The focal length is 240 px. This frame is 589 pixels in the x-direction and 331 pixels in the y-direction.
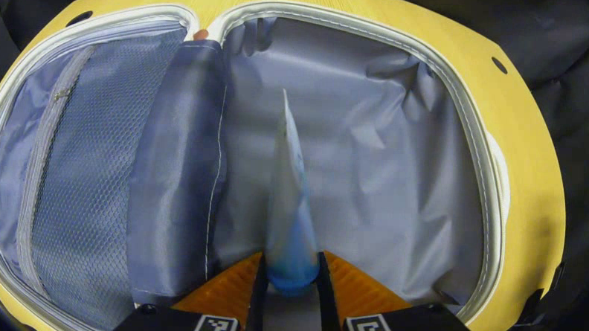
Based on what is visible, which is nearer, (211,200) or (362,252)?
(211,200)

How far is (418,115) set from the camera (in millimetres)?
196

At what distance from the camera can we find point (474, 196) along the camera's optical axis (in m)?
0.139

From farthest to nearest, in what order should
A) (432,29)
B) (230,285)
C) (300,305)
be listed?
(432,29), (300,305), (230,285)

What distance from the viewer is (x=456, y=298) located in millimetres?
121

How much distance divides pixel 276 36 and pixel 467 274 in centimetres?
26.8

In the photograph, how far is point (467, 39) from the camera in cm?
33.2

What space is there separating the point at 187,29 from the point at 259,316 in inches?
7.76

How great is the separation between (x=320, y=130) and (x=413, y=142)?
89 mm

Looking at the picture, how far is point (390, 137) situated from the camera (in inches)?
7.66

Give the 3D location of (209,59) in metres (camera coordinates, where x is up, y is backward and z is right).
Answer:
(0.069, -0.117, -0.049)

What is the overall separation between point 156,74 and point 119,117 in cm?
4.1

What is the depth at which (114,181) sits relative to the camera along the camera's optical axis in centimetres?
10.6

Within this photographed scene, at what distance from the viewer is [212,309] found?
76 mm

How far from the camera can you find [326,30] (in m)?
0.163

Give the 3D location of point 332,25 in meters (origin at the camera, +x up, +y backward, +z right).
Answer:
(0.128, -0.158, 0.031)

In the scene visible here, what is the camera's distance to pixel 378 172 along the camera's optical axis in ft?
0.596

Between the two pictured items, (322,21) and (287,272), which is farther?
(322,21)

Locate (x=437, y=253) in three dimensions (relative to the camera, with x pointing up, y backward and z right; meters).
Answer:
(-0.081, -0.152, 0.114)

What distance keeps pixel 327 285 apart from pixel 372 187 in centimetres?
9.9

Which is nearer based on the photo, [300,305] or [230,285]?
[230,285]

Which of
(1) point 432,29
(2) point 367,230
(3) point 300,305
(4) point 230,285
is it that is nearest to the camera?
(4) point 230,285
